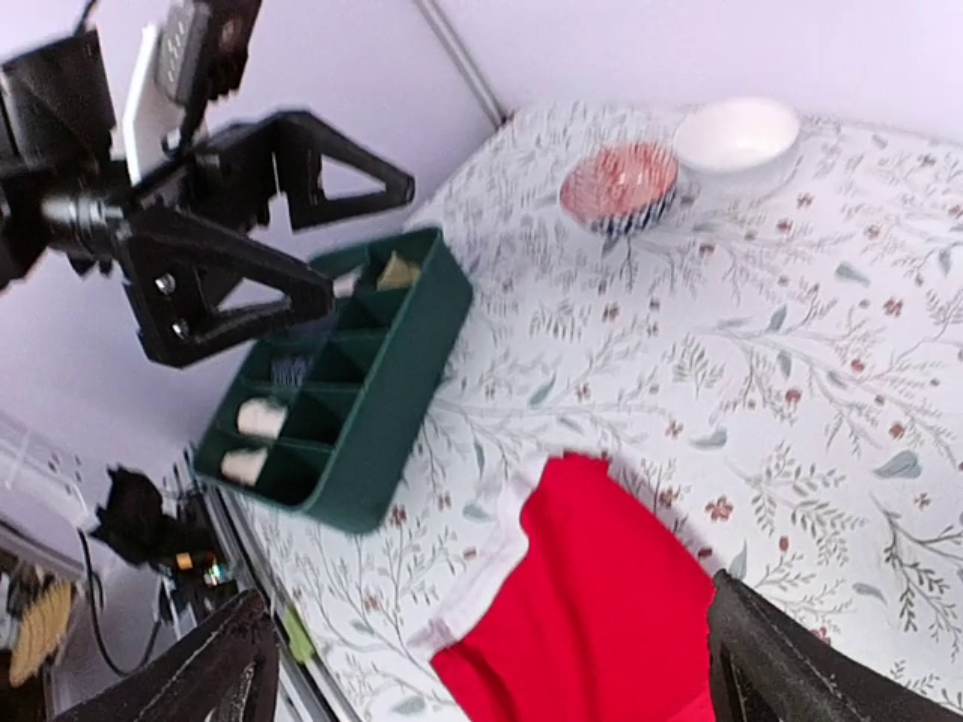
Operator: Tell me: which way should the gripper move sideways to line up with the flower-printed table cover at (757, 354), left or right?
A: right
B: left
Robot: A
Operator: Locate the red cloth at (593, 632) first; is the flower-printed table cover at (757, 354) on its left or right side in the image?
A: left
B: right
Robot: B
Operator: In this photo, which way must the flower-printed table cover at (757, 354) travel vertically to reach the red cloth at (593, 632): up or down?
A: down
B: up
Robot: A
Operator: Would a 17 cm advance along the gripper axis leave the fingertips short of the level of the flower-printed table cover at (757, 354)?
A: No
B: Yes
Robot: B
